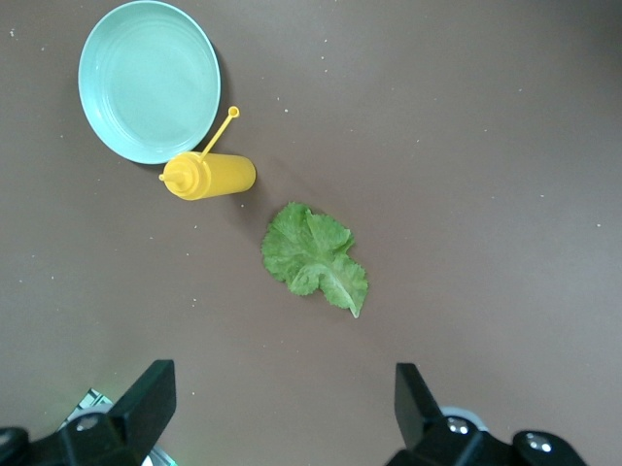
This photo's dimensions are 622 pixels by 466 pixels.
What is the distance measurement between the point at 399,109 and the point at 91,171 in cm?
43.7

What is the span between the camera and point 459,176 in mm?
453

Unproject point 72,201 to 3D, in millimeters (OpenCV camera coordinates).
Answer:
(-357, -49, 552)

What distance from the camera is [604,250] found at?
0.440m

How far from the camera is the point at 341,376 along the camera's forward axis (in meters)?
0.523

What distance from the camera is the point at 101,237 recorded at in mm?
554

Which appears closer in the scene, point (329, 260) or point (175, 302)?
point (329, 260)

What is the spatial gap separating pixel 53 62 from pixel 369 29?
437 mm

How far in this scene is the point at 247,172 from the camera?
1.515 feet

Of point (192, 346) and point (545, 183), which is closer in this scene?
point (545, 183)

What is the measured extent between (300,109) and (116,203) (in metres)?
0.299

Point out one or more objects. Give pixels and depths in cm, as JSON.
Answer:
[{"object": "mint-green plate", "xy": [149, 80], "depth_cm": 49.5}, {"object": "leaf", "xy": [317, 257], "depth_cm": 49.3}, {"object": "bottle", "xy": [210, 175], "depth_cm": 36.5}]

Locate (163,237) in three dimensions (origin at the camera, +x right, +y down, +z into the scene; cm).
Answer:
(-21.4, 0.4, 53.6)

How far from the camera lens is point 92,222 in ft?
1.812

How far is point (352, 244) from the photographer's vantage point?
489 mm

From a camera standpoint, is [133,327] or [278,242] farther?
[133,327]

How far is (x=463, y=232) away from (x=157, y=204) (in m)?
0.411

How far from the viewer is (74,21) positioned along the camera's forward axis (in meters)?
0.506
